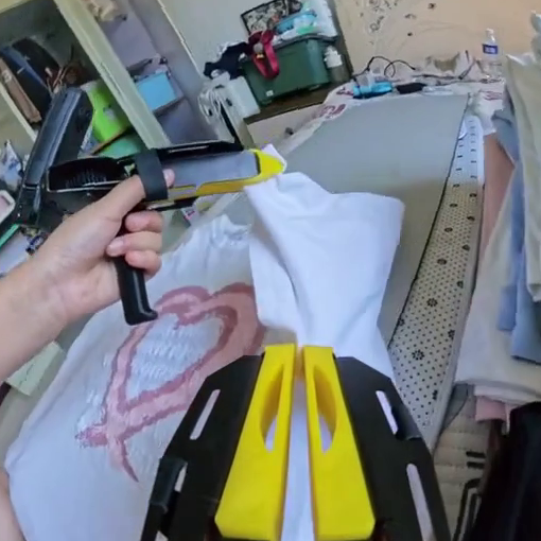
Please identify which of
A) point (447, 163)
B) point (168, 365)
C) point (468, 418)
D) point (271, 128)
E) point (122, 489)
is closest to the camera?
point (468, 418)

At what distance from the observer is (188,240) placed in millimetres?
1251

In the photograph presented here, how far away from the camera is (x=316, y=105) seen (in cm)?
299.8

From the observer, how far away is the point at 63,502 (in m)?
0.518

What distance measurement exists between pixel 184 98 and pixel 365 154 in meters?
4.794

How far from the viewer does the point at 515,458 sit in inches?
8.19

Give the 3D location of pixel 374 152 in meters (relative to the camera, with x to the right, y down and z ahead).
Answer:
(0.444, -0.548, 1.282)

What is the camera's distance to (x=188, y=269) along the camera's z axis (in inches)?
42.83

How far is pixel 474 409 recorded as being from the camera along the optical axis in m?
0.358

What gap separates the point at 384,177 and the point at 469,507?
3.374 feet

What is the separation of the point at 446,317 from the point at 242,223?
860 mm

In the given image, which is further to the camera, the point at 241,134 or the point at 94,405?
the point at 241,134

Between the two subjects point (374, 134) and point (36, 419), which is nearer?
point (36, 419)

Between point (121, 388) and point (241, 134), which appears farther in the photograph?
point (241, 134)

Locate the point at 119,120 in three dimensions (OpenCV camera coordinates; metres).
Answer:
(-2.238, -2.350, 4.110)

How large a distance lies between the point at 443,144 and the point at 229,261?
1.006m

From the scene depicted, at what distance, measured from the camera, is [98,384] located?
2.664 ft

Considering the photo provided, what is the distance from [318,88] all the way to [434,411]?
3852 millimetres

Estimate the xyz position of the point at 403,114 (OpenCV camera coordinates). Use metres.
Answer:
(0.773, -1.016, 1.685)

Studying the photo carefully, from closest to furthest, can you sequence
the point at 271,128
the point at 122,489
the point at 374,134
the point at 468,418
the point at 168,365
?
the point at 468,418 → the point at 122,489 → the point at 168,365 → the point at 374,134 → the point at 271,128

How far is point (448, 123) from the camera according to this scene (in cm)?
133.8

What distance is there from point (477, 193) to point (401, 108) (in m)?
1.367

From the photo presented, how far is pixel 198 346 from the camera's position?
736mm
